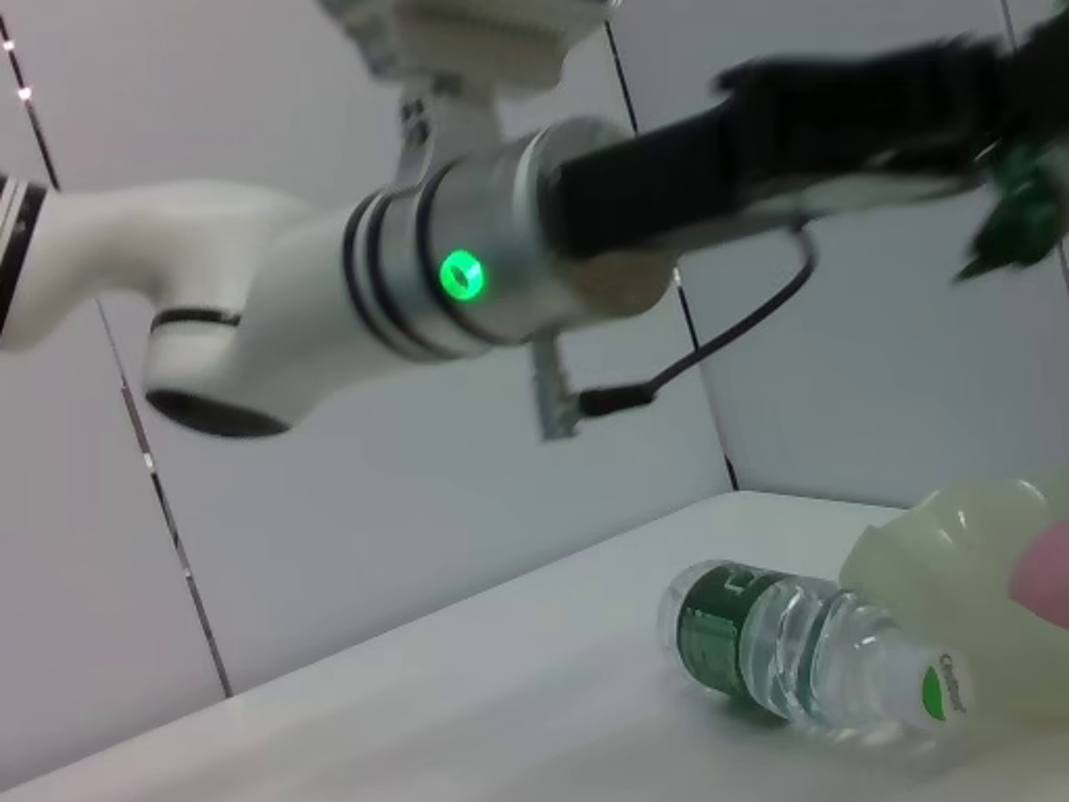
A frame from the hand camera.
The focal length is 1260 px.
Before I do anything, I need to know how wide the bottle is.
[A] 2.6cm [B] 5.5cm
[B]
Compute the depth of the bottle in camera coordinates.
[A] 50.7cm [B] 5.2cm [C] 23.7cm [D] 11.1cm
[A]
